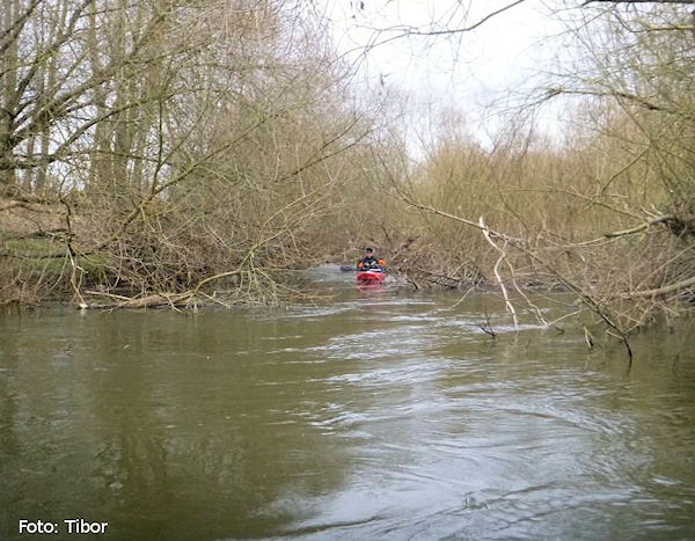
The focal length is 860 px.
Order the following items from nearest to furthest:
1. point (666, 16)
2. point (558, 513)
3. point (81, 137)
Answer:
1. point (558, 513)
2. point (666, 16)
3. point (81, 137)

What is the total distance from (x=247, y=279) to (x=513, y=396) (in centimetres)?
862

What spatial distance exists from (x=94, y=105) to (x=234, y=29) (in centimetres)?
822

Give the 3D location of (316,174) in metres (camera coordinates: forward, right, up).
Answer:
(17.47, -0.63, 1.96)

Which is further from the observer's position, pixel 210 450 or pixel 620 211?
pixel 620 211

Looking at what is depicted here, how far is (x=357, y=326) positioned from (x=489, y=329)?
208 centimetres

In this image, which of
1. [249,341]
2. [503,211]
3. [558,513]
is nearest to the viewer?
[558,513]

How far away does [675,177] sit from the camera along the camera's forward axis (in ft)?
34.6

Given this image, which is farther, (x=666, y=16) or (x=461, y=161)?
(x=461, y=161)

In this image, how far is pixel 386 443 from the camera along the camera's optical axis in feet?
21.1

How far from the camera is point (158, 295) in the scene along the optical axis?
15281 millimetres

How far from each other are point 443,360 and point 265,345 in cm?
248

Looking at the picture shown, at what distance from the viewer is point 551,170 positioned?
666 inches

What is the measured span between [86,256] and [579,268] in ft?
28.2

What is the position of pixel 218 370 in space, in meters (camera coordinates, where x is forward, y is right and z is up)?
(9.41, -1.42, -1.09)

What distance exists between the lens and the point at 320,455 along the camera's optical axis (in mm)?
6102

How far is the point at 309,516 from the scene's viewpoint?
491cm

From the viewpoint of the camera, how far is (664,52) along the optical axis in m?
9.55

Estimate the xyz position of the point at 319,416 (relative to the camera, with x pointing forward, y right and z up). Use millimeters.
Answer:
(7273, -241, -1239)

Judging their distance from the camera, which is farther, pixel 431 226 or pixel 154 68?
pixel 431 226

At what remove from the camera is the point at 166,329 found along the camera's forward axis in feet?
42.4

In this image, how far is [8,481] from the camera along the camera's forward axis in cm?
552

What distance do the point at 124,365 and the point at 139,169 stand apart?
5724mm
